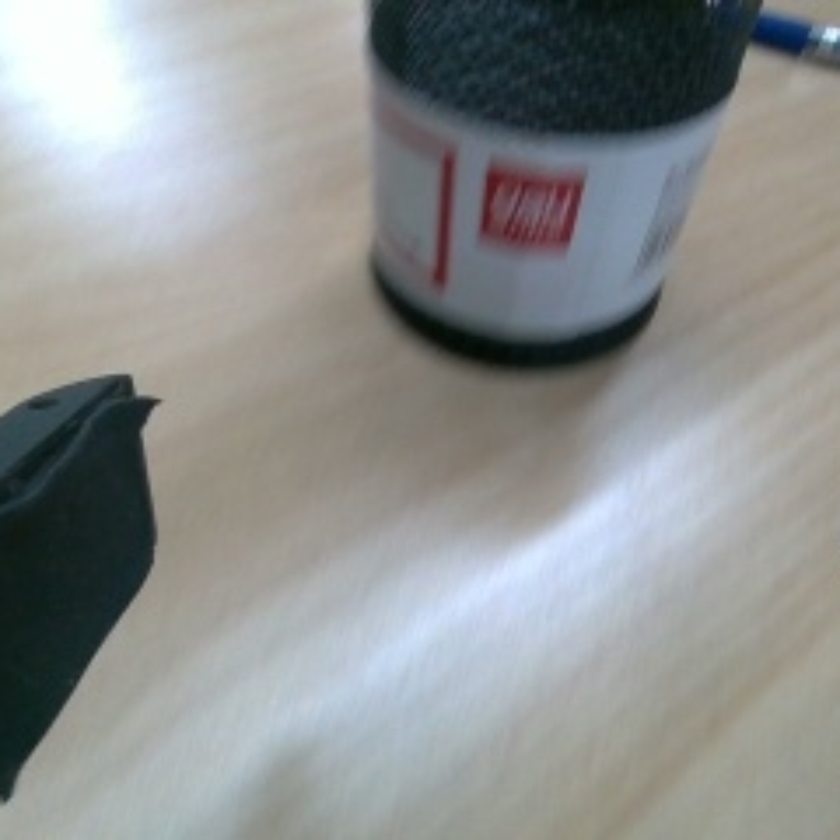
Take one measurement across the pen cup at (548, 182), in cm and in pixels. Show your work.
True size ~ 7.3 cm
Edge pixels: (376, 182), (694, 182)
Apparent size = 694 - 376 = 318 px
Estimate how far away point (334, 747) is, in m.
0.14
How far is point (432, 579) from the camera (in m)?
0.16
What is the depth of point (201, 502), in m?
0.17
